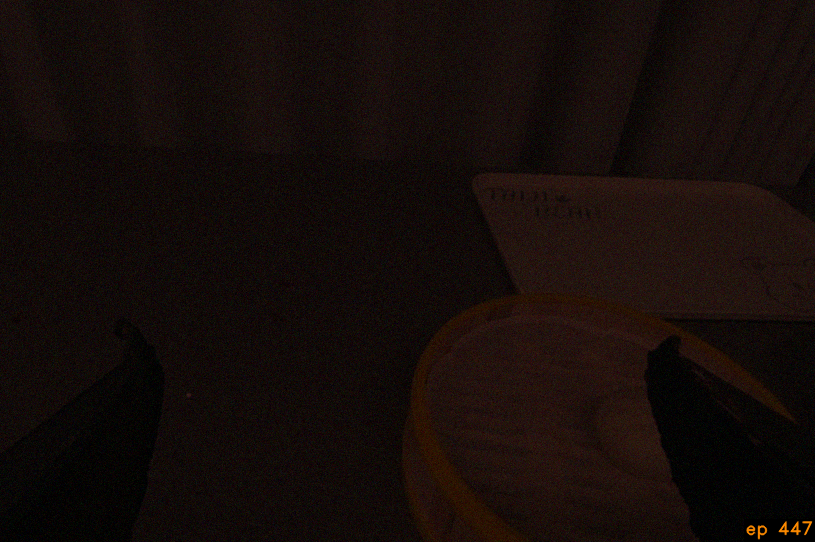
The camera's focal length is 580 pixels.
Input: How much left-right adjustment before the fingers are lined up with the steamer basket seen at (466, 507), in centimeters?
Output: Maybe 4.8 cm to the right.
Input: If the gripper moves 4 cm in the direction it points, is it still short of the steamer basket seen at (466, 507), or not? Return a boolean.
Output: True
